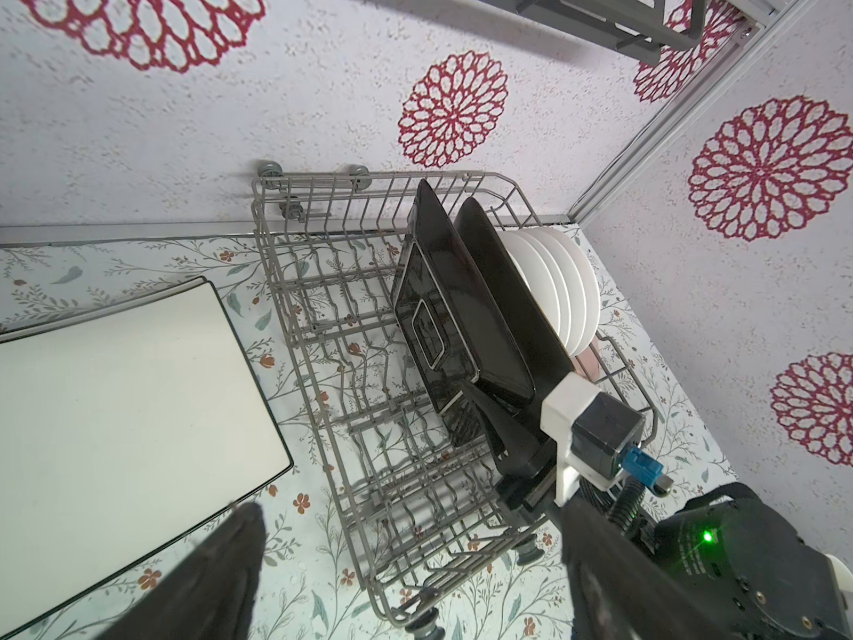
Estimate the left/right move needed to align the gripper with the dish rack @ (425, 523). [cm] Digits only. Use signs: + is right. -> +1.1
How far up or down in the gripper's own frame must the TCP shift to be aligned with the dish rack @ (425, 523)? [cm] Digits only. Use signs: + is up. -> -28.2
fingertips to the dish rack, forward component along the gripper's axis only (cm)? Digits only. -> 19.8
